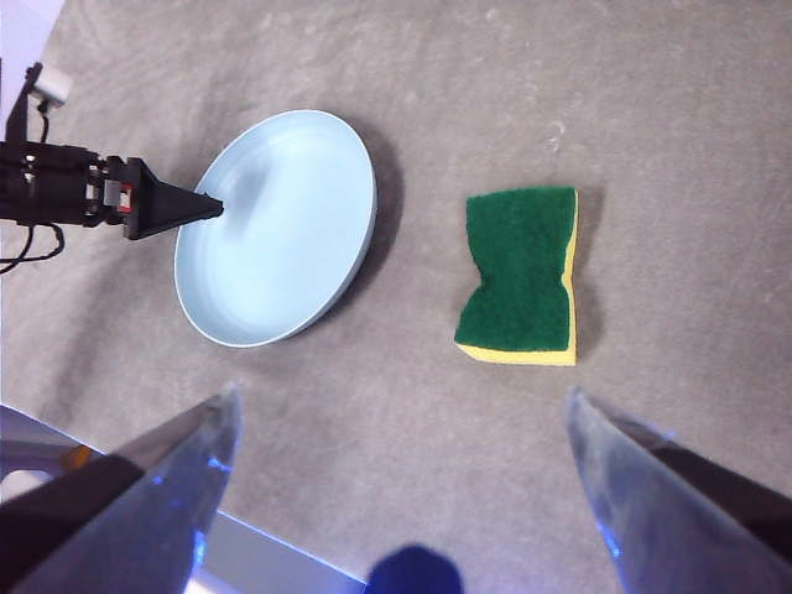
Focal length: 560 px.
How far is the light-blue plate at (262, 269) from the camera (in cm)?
44.2
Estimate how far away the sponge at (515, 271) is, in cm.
33.3
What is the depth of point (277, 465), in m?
0.092
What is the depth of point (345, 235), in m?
0.428
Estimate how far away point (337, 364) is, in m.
0.404
